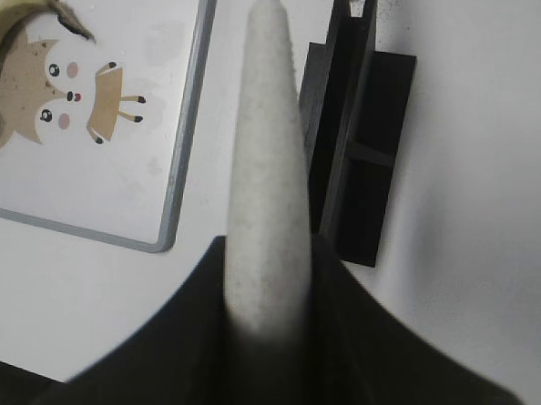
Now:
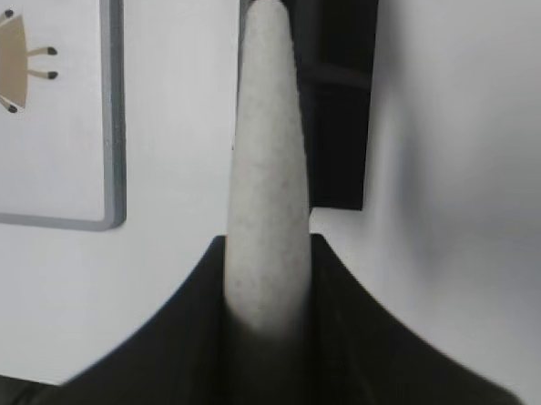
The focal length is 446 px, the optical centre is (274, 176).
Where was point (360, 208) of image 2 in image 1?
[373, 266]
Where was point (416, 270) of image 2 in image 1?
[416, 326]
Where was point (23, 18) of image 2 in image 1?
[123, 70]
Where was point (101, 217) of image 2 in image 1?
[154, 241]
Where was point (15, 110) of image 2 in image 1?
[101, 142]
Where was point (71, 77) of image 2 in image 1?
[153, 123]
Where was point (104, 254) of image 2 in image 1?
[148, 272]
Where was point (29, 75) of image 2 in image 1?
[118, 116]
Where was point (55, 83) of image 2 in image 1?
[138, 125]
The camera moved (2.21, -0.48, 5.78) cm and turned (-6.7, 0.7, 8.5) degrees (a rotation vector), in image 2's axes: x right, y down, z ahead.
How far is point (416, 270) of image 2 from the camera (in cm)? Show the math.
Same point in image 1: (416, 326)
Lens distortion: small
Corrected for the turn = (416, 326) rotated by (6.7, -0.7, -8.5) degrees = (422, 248)
Parallax in y = 248 - 270 = -22 px
Pixels from centre = 248 - 176 = 72 px
Depth = (focal length * move down - pixels from centre * move ahead) / parallax = (446 * (-0.48) - 72 * 5.78) / (-22) = (-214.08 - 416.16) / (-22) = -630.24 / (-22) = 28.6 cm
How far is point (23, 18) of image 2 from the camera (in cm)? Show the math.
Same point in image 1: (123, 70)
Lens distortion: small
Corrected for the turn = (123, 70) rotated by (6.7, -0.7, -8.5) degrees = (93, 38)
Parallax in x = 93 - 23 = 70 px
Pixels from centre = 93 - 274 = -181 px
Depth = (focal length * move right - pixels from centre * move ahead) / parallax = (446 * 2.21 - (-181) * 5.78) / 70 = (985.66 - (-1046.18)) / 70 = 2031.84 / 70 = 29.0 cm
